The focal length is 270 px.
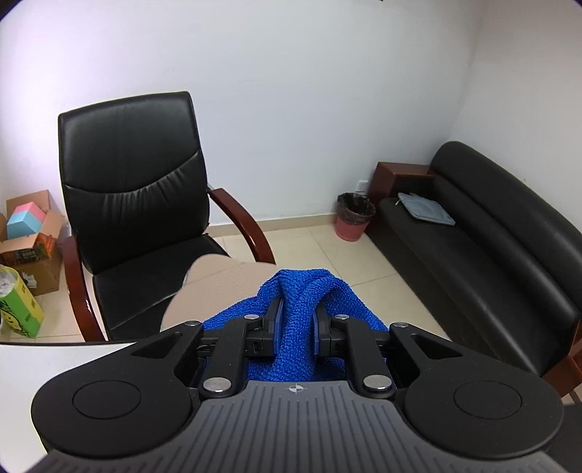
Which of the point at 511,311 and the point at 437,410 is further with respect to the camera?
the point at 511,311

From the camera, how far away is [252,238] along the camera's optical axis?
2.511 ft

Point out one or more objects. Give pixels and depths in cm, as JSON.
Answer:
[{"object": "blue cloth", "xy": [296, 309], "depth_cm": 11.7}, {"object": "black sofa", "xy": [483, 236], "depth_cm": 143.5}, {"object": "red waste bin", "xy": [353, 218], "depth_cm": 177.4}, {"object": "black office chair", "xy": [134, 203], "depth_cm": 75.0}]

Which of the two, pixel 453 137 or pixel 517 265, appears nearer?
pixel 517 265

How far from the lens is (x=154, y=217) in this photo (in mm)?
813

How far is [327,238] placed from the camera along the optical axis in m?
1.89

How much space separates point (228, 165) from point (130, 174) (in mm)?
746

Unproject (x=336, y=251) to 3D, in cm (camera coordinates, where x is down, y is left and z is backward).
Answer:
(6.8, -24.6, -180.2)

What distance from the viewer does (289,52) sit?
1.12 metres

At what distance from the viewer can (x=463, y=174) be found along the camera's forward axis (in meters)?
1.62

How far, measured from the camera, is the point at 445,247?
1397 mm

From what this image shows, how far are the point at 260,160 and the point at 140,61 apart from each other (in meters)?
0.85

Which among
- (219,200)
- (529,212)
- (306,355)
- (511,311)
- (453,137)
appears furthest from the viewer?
(453,137)

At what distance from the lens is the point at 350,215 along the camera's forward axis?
5.811 feet

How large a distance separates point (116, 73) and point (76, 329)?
122.4 cm

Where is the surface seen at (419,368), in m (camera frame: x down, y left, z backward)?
(0.034, -0.033, -0.064)

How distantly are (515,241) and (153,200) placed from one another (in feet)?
6.13

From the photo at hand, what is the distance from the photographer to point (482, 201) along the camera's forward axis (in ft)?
4.92
